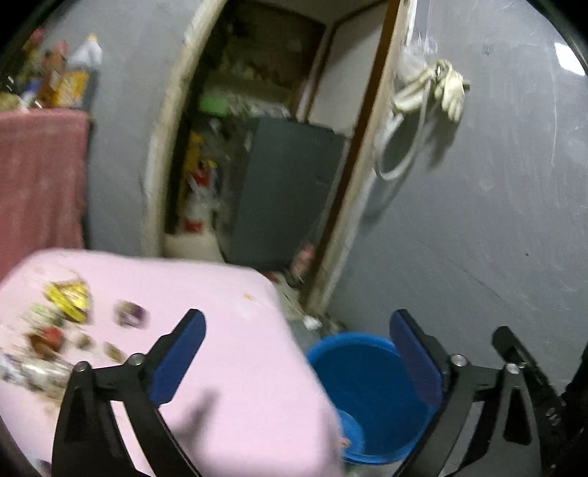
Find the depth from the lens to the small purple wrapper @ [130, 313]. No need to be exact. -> I'd estimate 8 inches.
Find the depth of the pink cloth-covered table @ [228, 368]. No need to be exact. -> I'd estimate 7 inches.
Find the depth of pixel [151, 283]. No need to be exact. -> I'd estimate 11 inches.
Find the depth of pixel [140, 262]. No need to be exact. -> I'd estimate 12 inches.
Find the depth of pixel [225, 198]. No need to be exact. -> I'd estimate 52 inches.
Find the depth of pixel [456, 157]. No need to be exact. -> I'd estimate 23 inches.
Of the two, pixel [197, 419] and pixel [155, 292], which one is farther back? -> Probably pixel [155, 292].
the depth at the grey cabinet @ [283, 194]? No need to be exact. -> Close to 45 inches.
